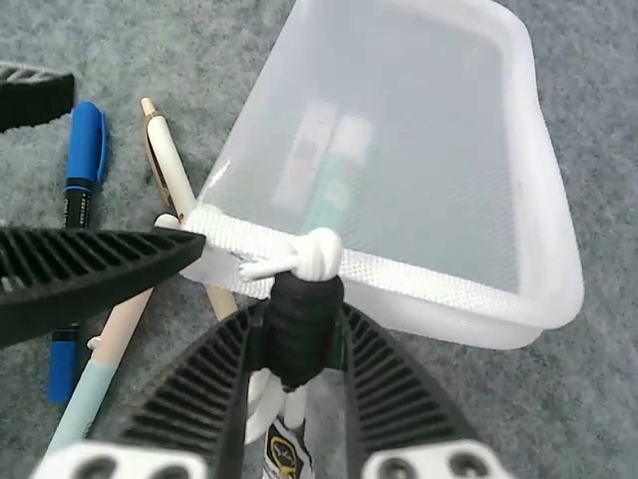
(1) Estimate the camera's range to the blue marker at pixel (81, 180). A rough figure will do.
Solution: 22 cm.
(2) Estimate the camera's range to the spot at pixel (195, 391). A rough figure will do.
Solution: 9 cm.
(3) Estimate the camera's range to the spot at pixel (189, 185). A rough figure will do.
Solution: 22 cm.
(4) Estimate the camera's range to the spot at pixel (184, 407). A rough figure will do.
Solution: 9 cm.
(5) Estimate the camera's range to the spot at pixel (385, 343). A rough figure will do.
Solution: 11 cm.
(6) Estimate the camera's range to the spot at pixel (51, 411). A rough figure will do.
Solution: 20 cm.
